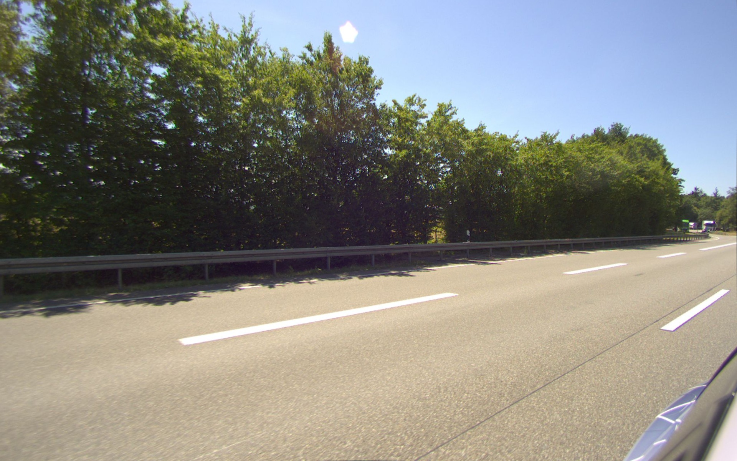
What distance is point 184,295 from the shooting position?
7998 mm

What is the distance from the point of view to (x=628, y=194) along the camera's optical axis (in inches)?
1443

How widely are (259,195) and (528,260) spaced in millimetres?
11460

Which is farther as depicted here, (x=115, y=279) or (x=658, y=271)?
(x=658, y=271)

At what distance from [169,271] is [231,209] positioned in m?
2.71

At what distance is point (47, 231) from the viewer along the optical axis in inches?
397

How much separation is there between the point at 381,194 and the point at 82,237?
1074 centimetres

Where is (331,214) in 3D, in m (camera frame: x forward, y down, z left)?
(15.50, -0.44, 1.31)

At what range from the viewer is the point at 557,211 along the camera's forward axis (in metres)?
31.0

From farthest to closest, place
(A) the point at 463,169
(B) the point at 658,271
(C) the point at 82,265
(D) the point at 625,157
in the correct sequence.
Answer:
(D) the point at 625,157, (A) the point at 463,169, (B) the point at 658,271, (C) the point at 82,265

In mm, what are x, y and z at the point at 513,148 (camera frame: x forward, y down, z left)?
(24209, -4755, -9550)

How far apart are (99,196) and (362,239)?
9388mm

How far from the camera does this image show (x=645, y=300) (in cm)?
765

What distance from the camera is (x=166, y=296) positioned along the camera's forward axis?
780cm

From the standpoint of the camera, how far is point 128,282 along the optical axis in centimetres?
1094

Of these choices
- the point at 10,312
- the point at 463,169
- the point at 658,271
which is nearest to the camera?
the point at 10,312

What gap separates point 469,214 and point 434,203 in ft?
10.6

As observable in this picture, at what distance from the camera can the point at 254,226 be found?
13.1 m

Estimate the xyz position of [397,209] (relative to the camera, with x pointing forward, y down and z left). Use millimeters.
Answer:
(17718, -734, -1576)

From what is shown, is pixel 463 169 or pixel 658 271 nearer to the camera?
pixel 658 271

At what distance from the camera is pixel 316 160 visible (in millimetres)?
17254

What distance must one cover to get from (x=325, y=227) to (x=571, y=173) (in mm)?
23673

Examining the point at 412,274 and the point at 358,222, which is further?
the point at 358,222
